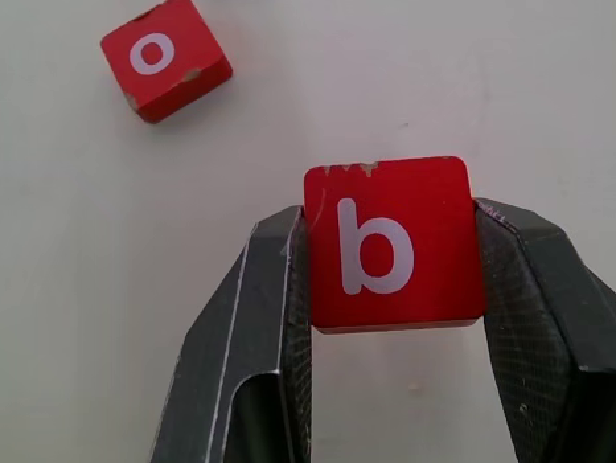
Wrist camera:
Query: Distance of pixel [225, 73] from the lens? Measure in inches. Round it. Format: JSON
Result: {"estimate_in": 6}
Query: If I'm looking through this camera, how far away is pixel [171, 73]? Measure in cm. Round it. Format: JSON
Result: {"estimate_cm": 15}
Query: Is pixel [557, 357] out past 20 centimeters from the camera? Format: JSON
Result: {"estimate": false}
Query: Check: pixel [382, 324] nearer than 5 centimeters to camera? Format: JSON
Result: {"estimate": false}
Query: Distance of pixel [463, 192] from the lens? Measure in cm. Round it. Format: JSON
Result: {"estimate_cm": 10}
